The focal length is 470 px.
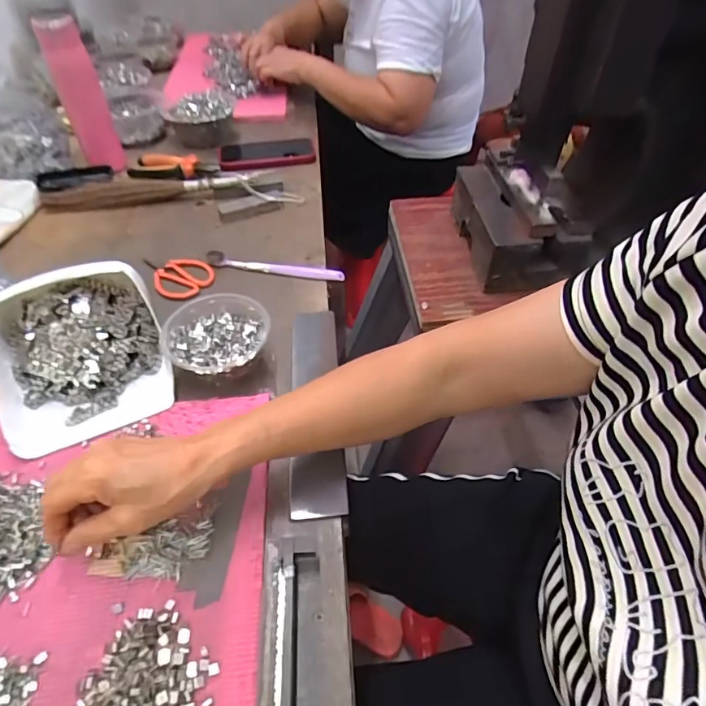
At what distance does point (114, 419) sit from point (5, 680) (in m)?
0.207

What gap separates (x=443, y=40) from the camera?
91.7cm

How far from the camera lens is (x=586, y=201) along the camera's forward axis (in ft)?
2.005

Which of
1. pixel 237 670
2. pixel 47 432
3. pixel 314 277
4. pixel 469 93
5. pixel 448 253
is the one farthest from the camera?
pixel 469 93

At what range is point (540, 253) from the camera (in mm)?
601

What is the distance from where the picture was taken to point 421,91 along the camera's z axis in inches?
38.06

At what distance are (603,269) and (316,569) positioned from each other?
30.9cm

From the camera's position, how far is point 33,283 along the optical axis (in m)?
0.470

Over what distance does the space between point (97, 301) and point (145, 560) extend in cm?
26.9

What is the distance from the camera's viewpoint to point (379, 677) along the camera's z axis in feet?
1.749

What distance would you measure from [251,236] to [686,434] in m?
0.567

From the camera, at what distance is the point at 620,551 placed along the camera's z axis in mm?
291

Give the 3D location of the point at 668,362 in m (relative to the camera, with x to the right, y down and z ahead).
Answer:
(0.182, 0.005, 0.272)

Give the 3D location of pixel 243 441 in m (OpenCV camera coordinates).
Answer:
(-0.082, 0.066, 0.353)

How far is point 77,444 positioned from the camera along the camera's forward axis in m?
0.439

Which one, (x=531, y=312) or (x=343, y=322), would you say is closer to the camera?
(x=531, y=312)

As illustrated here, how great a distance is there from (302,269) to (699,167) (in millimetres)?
507

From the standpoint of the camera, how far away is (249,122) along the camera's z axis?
35.87 inches

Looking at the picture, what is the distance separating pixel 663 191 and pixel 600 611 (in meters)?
0.533

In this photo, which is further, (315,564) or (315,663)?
(315,564)

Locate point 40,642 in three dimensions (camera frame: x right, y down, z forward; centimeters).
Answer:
(-22.0, 20.3, 33.6)

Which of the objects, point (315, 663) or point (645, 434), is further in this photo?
point (315, 663)

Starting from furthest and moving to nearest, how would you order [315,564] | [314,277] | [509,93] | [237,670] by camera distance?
1. [509,93]
2. [314,277]
3. [315,564]
4. [237,670]
